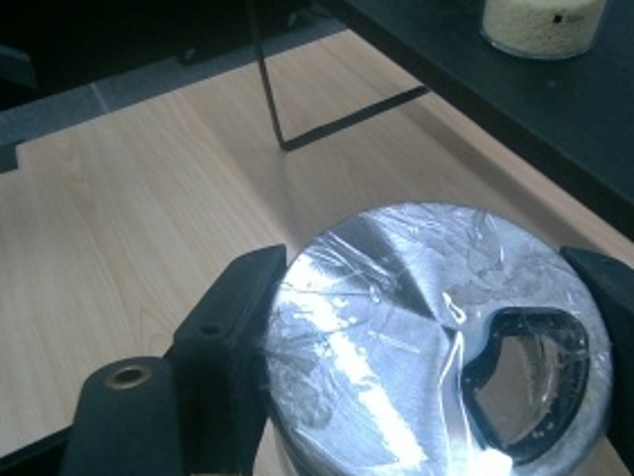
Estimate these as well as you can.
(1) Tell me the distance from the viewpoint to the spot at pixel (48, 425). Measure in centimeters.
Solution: 43.0 centimeters.
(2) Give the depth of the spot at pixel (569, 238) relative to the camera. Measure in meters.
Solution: 0.499 meters.
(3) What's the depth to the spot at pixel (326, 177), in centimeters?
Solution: 60.3 centimeters.
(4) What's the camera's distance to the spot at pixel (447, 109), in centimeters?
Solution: 67.1 centimeters.
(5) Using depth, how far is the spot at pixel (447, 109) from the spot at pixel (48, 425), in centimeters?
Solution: 57.6 centimeters.
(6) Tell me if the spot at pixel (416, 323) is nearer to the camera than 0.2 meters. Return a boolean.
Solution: True
